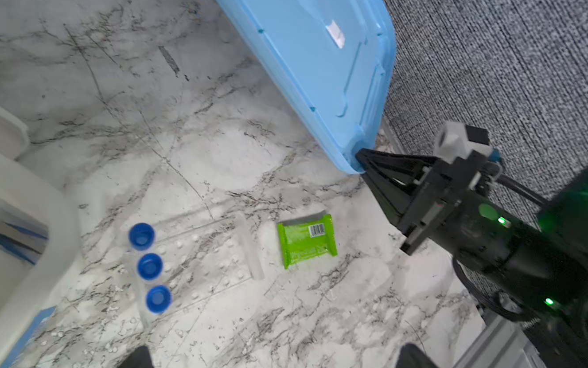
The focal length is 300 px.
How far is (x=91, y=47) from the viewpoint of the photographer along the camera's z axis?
0.35 meters

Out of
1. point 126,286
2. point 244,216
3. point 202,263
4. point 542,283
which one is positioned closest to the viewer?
point 542,283

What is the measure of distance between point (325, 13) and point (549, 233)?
26.9 cm

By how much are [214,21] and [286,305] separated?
0.39 m

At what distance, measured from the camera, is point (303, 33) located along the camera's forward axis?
0.28m

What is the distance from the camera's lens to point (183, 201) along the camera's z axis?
1.156 feet

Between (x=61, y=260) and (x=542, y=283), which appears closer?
(x=61, y=260)

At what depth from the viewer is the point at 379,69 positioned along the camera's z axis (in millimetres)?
397

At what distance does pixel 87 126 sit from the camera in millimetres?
328

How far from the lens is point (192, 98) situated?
392 millimetres

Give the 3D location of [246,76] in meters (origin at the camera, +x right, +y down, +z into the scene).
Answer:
(-0.071, -0.146, 0.436)

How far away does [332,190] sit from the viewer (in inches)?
17.62

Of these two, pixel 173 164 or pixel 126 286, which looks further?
pixel 173 164

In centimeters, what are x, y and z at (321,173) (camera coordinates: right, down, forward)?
(4.0, -1.3, 44.8)

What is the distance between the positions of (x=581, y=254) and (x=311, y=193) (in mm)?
275

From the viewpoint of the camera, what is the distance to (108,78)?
0.35m

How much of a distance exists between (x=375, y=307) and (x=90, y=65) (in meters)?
0.48

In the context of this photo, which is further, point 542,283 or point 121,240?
point 121,240

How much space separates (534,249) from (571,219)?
3.7 centimetres

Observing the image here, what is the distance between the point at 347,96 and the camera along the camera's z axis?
1.096 ft

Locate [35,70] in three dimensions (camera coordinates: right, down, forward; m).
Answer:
(-0.295, -0.120, 0.320)

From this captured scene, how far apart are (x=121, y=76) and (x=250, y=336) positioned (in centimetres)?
33.8

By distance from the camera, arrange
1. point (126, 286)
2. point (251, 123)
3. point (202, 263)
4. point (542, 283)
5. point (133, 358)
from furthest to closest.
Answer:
point (251, 123), point (202, 263), point (126, 286), point (542, 283), point (133, 358)
